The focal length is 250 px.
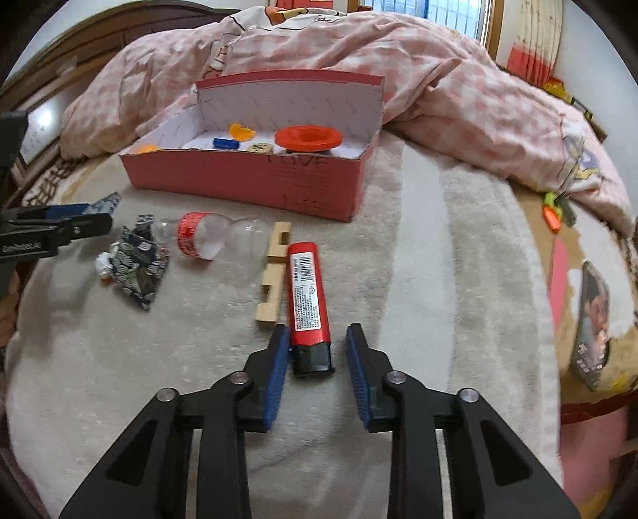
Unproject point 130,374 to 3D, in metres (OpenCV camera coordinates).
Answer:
(-0.117, 0.065, 0.107)

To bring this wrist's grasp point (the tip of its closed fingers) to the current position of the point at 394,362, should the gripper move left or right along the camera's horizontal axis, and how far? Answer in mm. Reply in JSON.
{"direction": "right", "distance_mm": 38}

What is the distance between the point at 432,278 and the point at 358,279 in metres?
0.050

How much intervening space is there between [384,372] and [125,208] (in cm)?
29.0

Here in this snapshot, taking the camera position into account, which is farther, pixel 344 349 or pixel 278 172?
pixel 278 172

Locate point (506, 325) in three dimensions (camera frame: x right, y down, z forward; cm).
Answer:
(13.2, 4.0, 13.2)

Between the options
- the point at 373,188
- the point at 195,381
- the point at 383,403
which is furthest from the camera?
the point at 373,188

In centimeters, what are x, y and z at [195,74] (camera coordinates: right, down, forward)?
(-21.1, -33.1, 27.8)

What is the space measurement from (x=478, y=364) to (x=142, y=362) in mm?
205

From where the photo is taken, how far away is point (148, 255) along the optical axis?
0.435ft

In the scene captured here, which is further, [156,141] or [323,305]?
[156,141]

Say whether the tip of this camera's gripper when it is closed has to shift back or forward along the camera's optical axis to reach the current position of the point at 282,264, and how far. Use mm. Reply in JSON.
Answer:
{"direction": "forward", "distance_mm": 19}

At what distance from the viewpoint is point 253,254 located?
16.4cm

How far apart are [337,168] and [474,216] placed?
5.57 inches

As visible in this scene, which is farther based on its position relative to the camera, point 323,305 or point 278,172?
point 278,172

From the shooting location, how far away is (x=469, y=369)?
116 millimetres

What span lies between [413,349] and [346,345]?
0.124 ft

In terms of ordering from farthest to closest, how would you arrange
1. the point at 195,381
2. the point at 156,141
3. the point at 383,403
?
the point at 156,141 > the point at 195,381 > the point at 383,403

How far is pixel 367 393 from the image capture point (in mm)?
72

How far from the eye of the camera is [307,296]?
0.420ft

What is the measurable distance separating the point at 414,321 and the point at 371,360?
58 mm

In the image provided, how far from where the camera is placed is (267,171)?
16.5 cm

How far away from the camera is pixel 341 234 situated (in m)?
0.174

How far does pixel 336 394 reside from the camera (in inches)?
4.29

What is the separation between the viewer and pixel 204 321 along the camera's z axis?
13.3cm

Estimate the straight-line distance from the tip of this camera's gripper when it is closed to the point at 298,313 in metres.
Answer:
0.019

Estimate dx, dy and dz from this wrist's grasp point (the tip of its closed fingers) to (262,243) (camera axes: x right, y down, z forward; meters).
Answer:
(-0.041, -0.054, 0.040)
